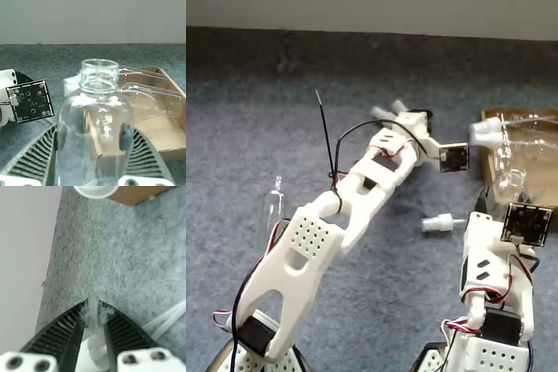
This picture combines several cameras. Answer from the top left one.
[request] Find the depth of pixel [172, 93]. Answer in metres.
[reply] That's 0.266 metres.
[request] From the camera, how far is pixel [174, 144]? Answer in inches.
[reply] It's roughly 9.7 inches from the lens.
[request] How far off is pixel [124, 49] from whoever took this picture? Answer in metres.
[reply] About 0.463 metres from the camera.
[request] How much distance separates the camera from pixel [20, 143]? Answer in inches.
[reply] Depth: 9.3 inches.
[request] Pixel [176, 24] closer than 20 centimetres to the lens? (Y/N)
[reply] N.
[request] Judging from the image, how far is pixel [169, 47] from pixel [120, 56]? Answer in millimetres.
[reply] They're about 156 millimetres apart.
